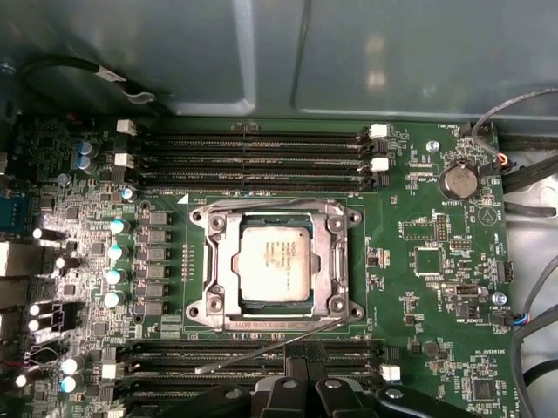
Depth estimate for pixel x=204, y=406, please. Estimated at 3.6 in.
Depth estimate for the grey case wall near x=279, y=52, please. Estimated at 6.0 in.
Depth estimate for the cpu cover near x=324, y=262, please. Estimated at 7.8 in.
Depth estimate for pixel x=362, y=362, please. Estimated at 7.6 in.
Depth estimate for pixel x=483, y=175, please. Estimated at 8.5 in.
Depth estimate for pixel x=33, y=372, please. Estimated at 7.4 in.
